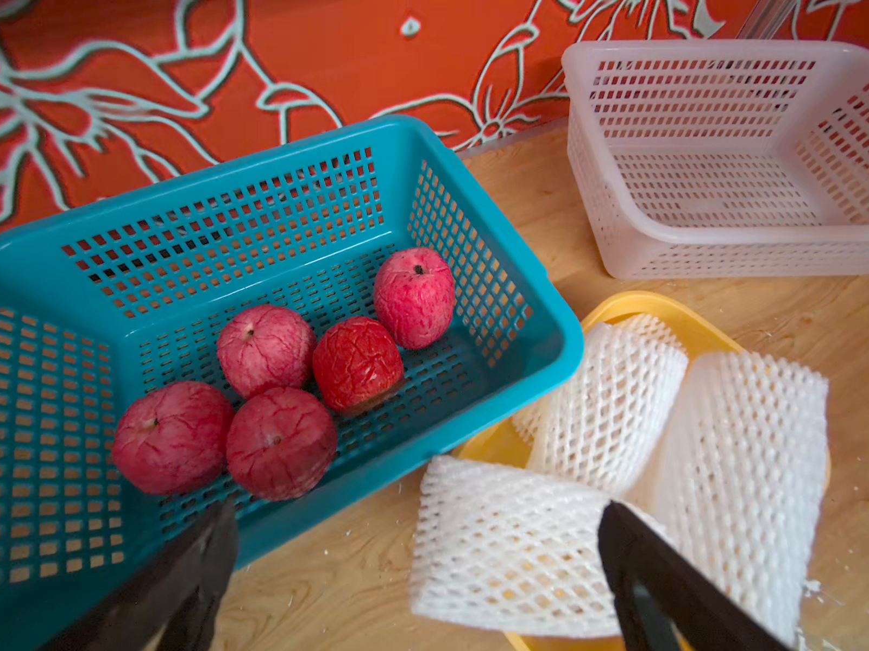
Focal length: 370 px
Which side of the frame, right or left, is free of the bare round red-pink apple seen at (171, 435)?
Right.

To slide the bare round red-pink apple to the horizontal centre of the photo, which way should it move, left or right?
Right.

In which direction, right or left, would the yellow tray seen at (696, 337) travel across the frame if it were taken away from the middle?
Right.

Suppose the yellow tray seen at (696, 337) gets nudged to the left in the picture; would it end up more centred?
Yes.

